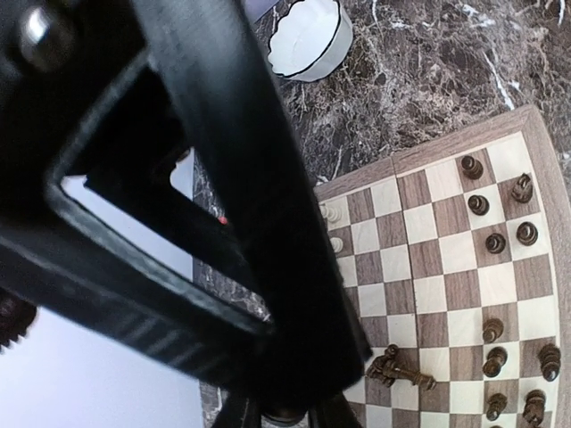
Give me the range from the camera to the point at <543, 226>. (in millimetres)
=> The depth is 164 millimetres.
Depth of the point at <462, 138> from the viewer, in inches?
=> Depth: 8.6 inches.
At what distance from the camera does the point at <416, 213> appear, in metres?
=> The point at <416, 213> sits about 0.248 metres away.
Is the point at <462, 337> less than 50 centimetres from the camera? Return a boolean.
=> true
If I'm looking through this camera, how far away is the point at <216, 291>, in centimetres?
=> Maybe 53.1 centimetres.
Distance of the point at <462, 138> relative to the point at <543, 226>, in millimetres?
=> I get 98 millimetres.
